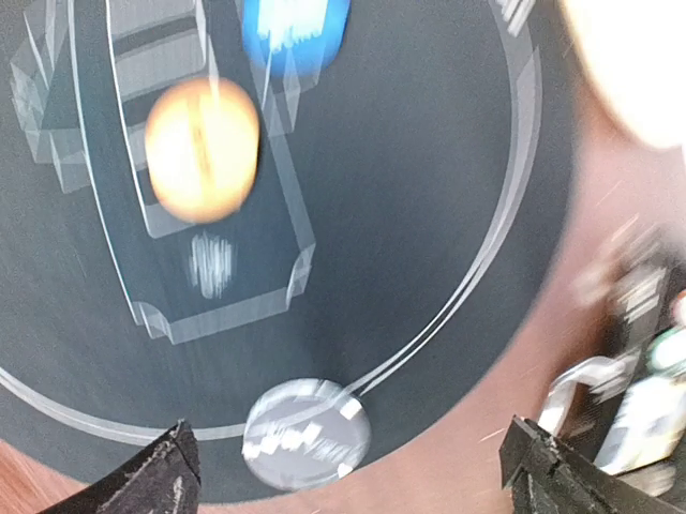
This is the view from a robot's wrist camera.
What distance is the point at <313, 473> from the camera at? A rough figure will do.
I'd estimate 167 mm.
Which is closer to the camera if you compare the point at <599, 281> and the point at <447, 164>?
The point at <447, 164>, it seems.
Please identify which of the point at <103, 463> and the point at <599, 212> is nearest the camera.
It looks like the point at <103, 463> is nearer.
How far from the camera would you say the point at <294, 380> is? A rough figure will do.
About 168 mm from the camera.
